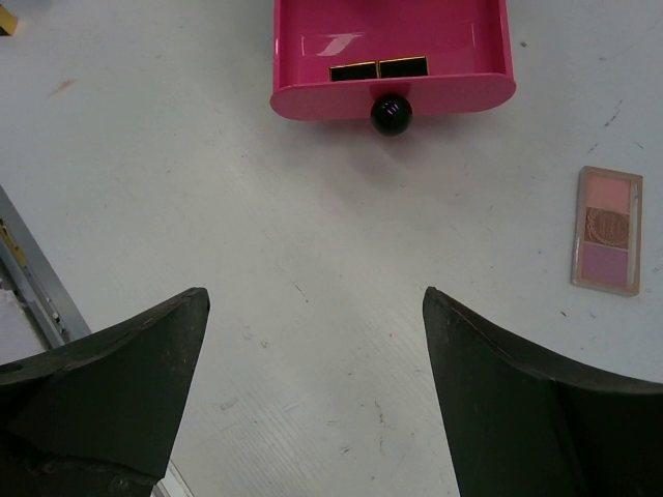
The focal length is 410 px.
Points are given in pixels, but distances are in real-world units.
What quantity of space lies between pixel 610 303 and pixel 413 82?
22.7 cm

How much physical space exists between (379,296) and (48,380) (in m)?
0.28

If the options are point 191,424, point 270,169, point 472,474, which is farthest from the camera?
point 270,169

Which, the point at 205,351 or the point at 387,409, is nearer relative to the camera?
the point at 387,409

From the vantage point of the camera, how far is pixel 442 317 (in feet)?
0.42

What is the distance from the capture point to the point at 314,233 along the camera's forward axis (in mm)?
351

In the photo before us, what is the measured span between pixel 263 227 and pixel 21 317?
222 millimetres

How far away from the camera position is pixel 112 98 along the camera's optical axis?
1.367 ft

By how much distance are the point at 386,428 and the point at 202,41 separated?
420 millimetres

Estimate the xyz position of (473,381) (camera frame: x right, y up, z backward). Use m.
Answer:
(0.035, -0.031, -0.100)

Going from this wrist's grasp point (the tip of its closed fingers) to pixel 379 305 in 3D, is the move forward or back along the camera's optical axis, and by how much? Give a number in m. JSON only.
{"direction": "forward", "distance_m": 0.177}

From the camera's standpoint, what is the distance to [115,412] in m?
0.09

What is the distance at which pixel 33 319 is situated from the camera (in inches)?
13.65

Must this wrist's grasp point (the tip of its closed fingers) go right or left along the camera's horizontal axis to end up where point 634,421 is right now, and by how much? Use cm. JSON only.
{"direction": "right", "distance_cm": 4.3}

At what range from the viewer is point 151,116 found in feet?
1.33

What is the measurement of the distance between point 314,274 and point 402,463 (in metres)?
0.16

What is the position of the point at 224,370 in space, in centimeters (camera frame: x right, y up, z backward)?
(-8.5, -9.1, -32.0)

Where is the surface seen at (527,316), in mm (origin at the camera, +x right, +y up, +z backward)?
(153, -48, -314)

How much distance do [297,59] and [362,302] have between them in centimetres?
20.3

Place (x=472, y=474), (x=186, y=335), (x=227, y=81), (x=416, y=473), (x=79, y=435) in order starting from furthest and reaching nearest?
(x=227, y=81)
(x=416, y=473)
(x=186, y=335)
(x=472, y=474)
(x=79, y=435)

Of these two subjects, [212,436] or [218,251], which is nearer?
[212,436]

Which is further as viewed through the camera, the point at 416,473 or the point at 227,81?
the point at 227,81

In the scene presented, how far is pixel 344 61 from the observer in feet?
1.07

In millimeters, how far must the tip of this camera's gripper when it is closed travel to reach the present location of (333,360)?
179

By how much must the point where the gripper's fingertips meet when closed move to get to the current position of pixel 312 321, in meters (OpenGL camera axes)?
(-0.009, -0.037, -0.177)

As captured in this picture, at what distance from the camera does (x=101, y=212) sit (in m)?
0.38

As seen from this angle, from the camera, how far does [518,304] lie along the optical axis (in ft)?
1.04
